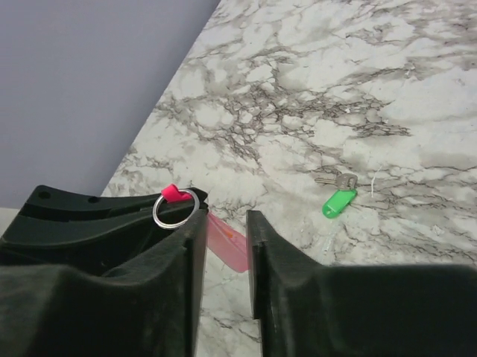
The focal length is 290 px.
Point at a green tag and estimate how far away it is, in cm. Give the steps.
Location: (341, 198)
Edge pixels: (325, 216), (349, 190)
Span in pixels = √((349 - 325)² + (216 - 190)²) = 35 px
True span ≈ 4.2 cm
Depth = focal length × true span / span in pixels = 290 × 4.2 / 35 = 34.8 cm
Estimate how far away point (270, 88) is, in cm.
50.7
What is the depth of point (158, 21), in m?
0.69
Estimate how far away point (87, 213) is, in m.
0.20
